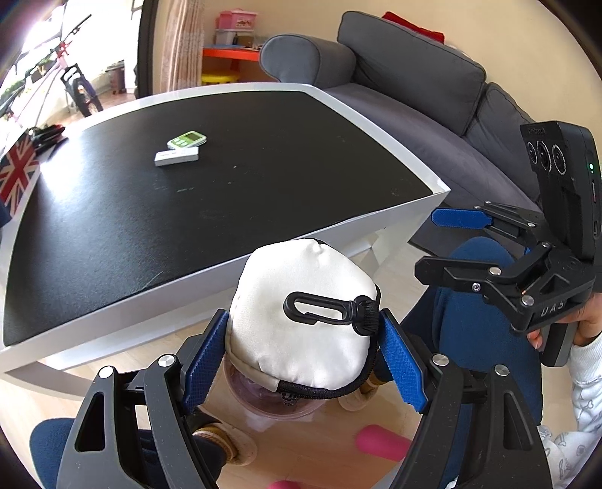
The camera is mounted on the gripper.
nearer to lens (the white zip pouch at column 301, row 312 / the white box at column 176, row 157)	white zip pouch
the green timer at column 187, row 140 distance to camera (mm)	261
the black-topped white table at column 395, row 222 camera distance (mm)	321
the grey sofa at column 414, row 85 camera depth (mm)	801
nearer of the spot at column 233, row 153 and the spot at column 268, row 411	spot at column 233, row 153
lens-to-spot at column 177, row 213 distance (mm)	199
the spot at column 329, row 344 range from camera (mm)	99
